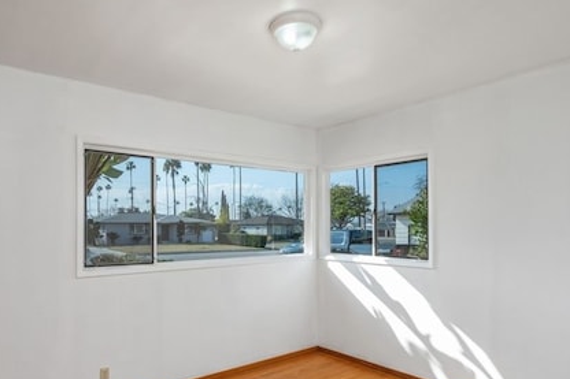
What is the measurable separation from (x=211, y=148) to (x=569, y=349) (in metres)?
3.17

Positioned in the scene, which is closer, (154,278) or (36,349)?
(36,349)

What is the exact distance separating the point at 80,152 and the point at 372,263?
2835mm

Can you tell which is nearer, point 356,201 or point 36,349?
point 36,349

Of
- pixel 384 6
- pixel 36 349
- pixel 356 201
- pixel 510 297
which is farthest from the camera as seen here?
pixel 356 201

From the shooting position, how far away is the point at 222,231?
158 inches

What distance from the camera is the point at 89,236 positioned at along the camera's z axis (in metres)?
3.09

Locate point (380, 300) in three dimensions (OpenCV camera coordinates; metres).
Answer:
(0.92, 1.09, 4.01)

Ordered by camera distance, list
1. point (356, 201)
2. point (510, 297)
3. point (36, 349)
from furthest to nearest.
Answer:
1. point (356, 201)
2. point (510, 297)
3. point (36, 349)

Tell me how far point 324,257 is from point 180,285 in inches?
69.6

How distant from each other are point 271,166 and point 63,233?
7.26ft

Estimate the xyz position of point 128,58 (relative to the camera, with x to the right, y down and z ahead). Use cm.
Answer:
(-104, -86, 271)

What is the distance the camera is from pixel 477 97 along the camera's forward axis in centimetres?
348

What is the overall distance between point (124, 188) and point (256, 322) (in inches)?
72.9

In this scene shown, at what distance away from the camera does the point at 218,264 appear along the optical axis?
3.80 m

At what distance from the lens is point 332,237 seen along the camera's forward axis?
15.5 ft

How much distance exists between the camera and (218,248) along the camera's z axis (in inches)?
155

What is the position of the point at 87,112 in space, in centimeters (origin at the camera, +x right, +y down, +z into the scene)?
(-152, -58, 309)

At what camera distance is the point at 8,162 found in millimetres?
2687

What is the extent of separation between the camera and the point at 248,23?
7.66ft

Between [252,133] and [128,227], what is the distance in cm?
160

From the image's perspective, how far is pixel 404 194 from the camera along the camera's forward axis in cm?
404
